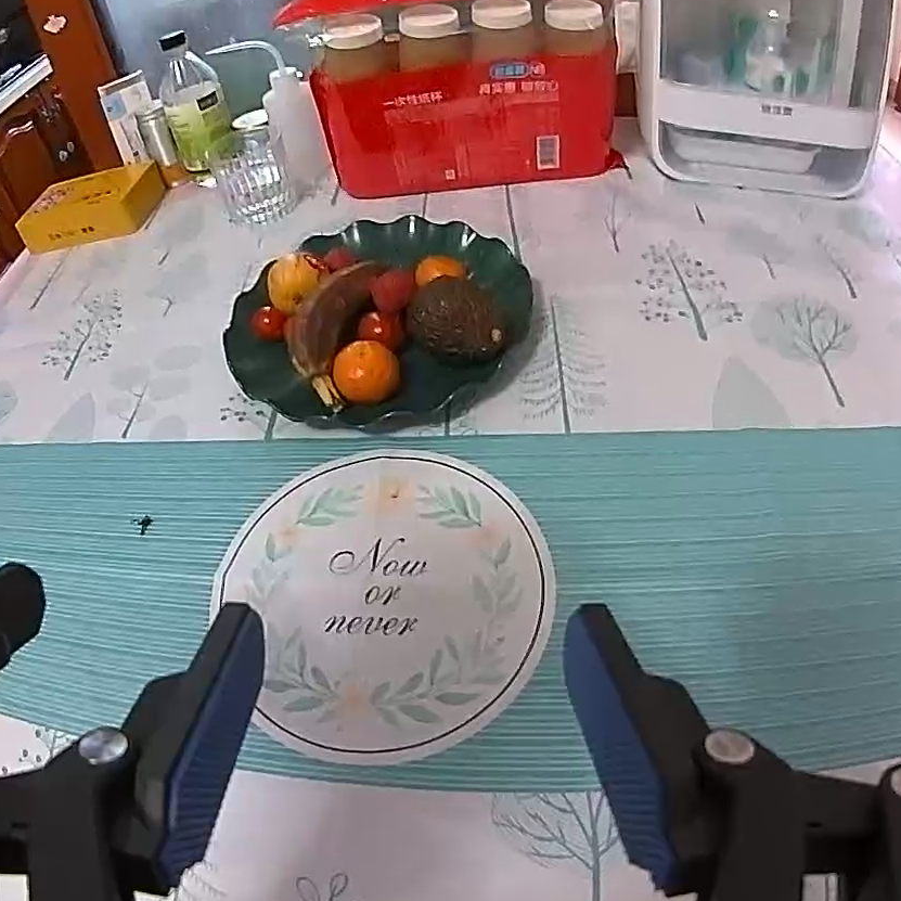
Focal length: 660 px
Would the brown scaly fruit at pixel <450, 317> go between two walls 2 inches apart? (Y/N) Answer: N
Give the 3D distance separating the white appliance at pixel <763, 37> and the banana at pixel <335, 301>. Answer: 18.7 inches
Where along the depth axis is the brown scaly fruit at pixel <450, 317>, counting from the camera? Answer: 17.2 inches
